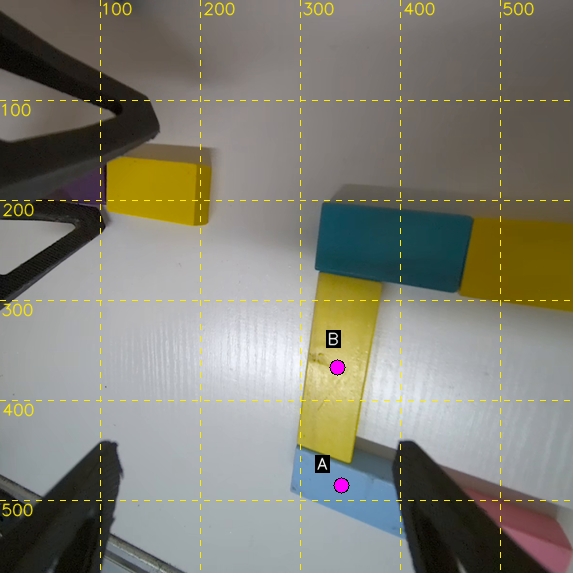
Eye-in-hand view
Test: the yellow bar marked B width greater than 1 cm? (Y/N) Y
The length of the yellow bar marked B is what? 8.8 cm
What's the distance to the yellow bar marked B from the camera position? 15.9 cm
